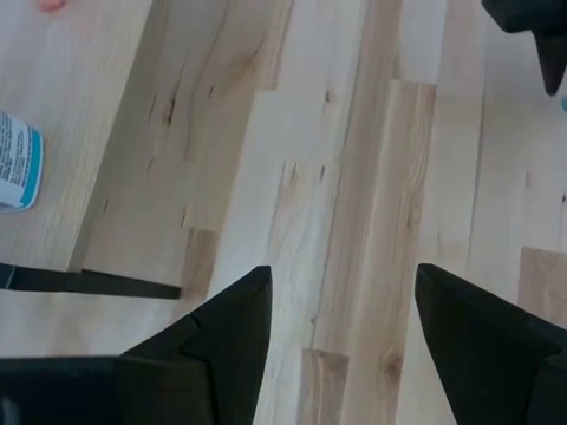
The surface at (x=235, y=159) appears at a camera distance of 0.372 m.
The surface at (x=553, y=210) is at a depth of 0.319 m.
Along the camera's viewing axis, the surface at (x=437, y=82) is 0.362 m out.
From the viewpoint of this photo, the surface at (x=285, y=340) is 0.326 m away.
From the viewpoint of this photo, the surface at (x=373, y=69) is 0.375 m away.
The distance from the camera to the surface at (x=167, y=123) is 0.391 m.
From the lens, the surface at (x=460, y=204) is about 0.331 m away.
